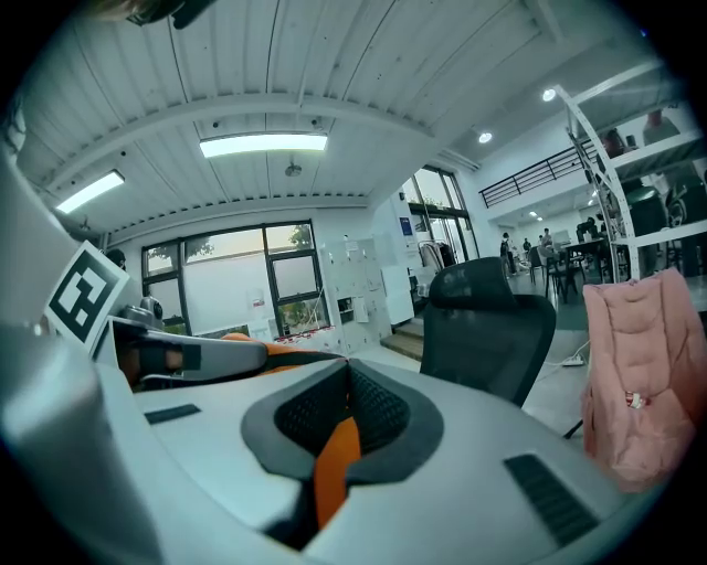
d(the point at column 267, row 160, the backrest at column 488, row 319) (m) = 2.66
